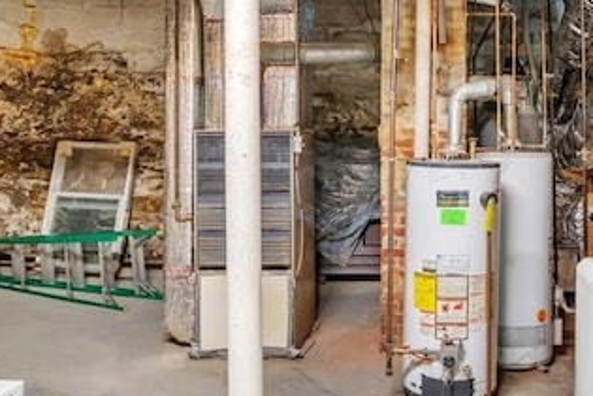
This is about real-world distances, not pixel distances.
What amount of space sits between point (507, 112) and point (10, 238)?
433 centimetres

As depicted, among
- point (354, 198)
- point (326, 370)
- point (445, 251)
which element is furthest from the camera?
point (354, 198)

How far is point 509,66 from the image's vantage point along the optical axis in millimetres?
4444

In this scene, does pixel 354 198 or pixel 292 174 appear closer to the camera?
pixel 292 174

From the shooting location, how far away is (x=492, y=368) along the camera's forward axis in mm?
2796

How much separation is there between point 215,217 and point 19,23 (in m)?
3.41

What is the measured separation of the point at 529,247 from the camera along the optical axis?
3.23 metres

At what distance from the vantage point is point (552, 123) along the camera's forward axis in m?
4.05

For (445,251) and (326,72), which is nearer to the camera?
(445,251)

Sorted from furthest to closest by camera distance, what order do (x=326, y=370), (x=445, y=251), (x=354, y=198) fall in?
(x=354, y=198) → (x=326, y=370) → (x=445, y=251)

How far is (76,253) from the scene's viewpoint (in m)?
5.49

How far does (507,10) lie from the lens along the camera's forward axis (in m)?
3.98

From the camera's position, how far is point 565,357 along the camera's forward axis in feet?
11.1

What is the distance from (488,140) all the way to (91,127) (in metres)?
3.69

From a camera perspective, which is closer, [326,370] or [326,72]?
[326,370]

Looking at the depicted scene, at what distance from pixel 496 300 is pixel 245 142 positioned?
1.65 meters

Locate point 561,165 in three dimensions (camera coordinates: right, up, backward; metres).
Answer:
(1.77, 0.22, -3.87)

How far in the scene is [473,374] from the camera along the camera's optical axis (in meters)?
2.77

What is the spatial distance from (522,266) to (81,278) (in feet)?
12.2

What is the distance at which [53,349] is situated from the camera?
4047 mm

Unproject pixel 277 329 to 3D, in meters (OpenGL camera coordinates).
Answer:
(-0.08, -0.75, -3.71)

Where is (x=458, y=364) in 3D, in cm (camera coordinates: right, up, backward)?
(73, -75, -274)

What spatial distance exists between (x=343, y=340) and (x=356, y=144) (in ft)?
7.06
